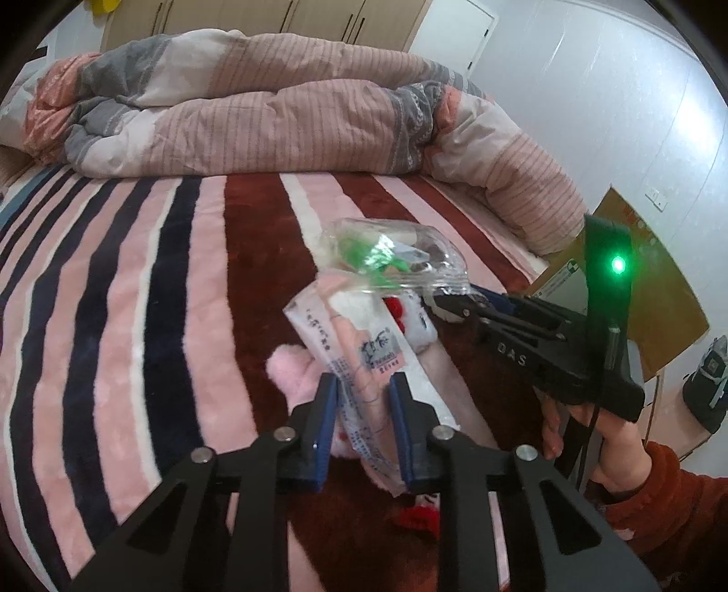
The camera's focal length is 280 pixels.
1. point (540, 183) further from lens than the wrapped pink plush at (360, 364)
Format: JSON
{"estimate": true}
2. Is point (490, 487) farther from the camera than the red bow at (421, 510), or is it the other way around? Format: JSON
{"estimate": "red bow at (421, 510)"}
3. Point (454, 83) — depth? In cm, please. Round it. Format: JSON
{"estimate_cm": 42}
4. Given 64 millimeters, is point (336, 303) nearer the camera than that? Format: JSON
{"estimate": false}
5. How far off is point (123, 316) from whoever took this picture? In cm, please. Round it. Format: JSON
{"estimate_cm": 15}
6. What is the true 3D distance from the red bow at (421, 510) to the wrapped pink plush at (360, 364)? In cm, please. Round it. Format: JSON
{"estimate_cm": 8}
